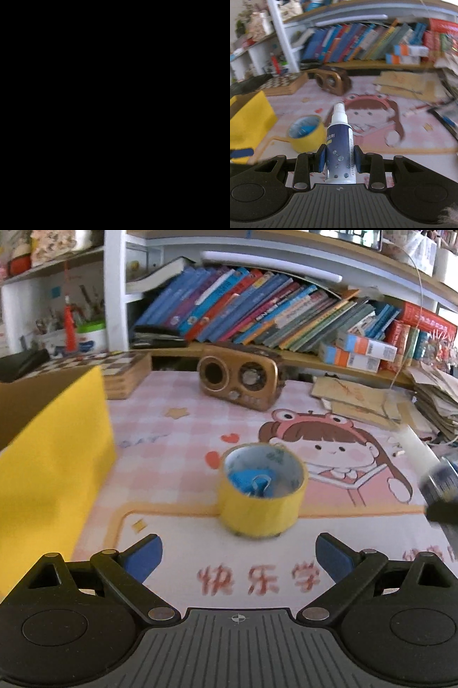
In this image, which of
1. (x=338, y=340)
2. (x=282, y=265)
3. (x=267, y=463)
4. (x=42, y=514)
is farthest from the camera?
(x=338, y=340)

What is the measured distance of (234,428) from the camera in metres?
0.358

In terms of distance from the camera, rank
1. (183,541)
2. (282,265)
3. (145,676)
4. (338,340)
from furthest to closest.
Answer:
(338,340) > (282,265) > (183,541) > (145,676)

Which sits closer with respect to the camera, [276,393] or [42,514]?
[42,514]

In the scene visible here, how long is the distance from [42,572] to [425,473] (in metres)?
0.218

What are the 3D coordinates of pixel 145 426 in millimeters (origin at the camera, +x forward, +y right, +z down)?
(352, -117, -46)

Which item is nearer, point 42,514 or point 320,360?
point 42,514

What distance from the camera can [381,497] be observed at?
26.9cm

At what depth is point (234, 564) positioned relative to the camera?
0.658 feet

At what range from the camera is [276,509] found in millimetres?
202

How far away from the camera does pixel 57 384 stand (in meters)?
0.233

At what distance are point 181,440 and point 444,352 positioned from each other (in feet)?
2.190

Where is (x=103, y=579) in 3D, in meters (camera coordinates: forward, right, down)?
(0.073, -0.042, 0.039)

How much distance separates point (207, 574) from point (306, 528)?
0.333 feet

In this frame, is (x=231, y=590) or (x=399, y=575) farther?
(x=231, y=590)

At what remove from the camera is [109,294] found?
1.366 ft

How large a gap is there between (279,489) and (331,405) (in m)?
0.253

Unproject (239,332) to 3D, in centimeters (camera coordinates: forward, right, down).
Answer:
(55.0, 2.2, -28.9)

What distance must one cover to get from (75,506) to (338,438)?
13.51 inches

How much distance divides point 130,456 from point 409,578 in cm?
29.8

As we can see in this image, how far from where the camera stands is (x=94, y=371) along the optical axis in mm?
216

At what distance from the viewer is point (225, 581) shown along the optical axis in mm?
188

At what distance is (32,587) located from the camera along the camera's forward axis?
61 mm
